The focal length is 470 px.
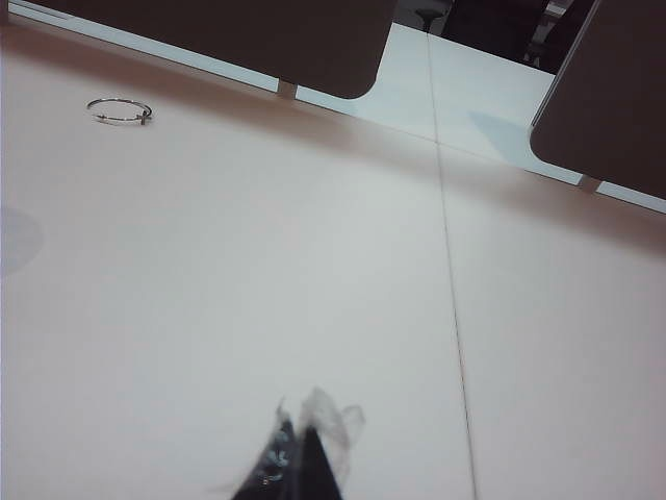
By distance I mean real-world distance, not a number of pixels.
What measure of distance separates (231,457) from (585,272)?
361mm

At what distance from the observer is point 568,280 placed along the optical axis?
0.418 m

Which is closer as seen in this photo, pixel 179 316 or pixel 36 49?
pixel 179 316

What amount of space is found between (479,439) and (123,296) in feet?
0.711

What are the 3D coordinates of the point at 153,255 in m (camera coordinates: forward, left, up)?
(0.308, 0.122, -0.003)

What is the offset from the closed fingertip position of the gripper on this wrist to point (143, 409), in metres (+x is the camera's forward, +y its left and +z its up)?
(0.129, 0.085, -0.037)

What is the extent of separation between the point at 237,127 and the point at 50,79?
7.27 inches

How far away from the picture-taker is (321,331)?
292mm

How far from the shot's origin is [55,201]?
32.5cm

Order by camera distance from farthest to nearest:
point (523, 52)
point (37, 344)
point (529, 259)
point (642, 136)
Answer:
point (523, 52) > point (642, 136) > point (529, 259) > point (37, 344)

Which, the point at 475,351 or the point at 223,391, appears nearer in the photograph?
the point at 223,391

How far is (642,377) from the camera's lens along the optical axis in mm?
339

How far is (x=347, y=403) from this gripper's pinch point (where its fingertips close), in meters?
0.167

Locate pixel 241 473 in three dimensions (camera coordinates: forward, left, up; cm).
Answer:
(21.3, 4.5, -10.0)

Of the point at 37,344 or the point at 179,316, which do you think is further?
the point at 179,316

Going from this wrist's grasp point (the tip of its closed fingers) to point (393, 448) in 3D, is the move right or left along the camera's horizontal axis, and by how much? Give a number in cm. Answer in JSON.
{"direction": "right", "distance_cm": 3.6}

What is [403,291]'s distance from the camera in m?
0.346

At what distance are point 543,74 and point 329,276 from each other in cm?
106.2

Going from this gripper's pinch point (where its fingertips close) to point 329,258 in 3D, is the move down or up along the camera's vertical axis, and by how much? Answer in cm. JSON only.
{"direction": "up", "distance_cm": 3.2}

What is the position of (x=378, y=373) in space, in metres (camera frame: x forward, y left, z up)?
(0.278, -0.021, -0.072)

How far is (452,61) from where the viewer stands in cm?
100.7

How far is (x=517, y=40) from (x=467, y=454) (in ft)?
9.128

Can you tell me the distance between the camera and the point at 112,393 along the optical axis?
0.227 metres

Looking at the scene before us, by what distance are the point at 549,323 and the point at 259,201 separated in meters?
0.247

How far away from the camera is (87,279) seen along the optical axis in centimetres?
27.8

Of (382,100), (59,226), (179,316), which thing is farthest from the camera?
(382,100)

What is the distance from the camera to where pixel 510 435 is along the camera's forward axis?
0.876ft
